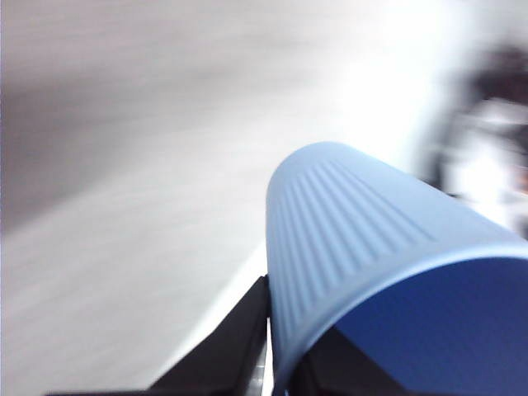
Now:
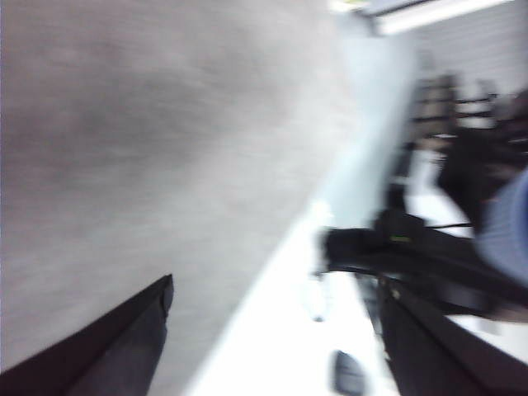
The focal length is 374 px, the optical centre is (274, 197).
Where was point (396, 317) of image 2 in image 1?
on the gripper
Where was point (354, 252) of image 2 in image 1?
hidden
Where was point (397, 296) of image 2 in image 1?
on the gripper
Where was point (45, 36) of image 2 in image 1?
out of view
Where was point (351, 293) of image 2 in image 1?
hidden
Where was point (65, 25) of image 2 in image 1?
out of view
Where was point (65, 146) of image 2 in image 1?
[46, 102]
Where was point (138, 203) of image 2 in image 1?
[134, 168]
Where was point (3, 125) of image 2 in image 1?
out of view
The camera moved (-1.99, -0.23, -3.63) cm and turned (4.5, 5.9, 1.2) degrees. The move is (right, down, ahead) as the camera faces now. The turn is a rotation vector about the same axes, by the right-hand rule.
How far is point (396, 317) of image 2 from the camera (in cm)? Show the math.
In image 1: it moves with the camera, so can't triangulate
Depth by eye ≈ 10.7 cm
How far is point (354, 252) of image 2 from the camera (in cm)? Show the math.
In image 1: hidden, so can't triangulate
Depth by eye ≈ 53.0 cm
